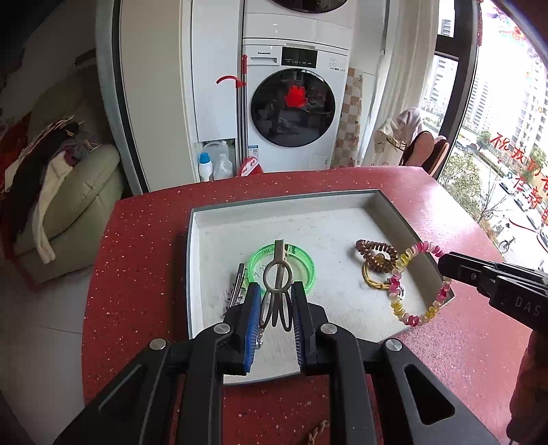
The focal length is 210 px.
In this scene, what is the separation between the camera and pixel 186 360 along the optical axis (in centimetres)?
6.5

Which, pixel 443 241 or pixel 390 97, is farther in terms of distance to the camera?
pixel 390 97

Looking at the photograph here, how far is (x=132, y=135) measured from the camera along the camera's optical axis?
27.39 inches

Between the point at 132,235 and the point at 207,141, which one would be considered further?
the point at 207,141

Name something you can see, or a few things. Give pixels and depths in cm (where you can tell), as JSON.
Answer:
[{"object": "bronze metal hair clip", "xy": [276, 274]}, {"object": "pink-and-yellow coil bracelet", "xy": [399, 274]}, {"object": "grey tray", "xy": [384, 205], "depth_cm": 30.6}, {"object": "braided band", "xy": [317, 431]}, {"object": "green bangle", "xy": [305, 260]}]

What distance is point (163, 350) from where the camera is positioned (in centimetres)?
6.2

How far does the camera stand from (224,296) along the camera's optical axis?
0.705ft

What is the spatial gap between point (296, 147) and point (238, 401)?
130.0 cm

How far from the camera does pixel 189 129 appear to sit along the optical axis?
0.799 m

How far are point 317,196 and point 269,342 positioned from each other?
204 millimetres

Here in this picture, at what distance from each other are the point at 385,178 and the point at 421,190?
98mm

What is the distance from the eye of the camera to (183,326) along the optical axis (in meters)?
0.192

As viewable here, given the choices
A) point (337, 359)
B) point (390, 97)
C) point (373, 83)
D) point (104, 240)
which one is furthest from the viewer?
point (373, 83)

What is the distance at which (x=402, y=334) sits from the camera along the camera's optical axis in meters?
0.189

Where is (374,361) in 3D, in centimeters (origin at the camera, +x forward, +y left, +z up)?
(6.2, -3.6, -4.8)

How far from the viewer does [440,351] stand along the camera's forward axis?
168 mm

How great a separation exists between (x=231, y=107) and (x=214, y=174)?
398mm

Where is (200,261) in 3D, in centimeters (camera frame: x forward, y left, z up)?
(24.5, 9.3, -3.4)
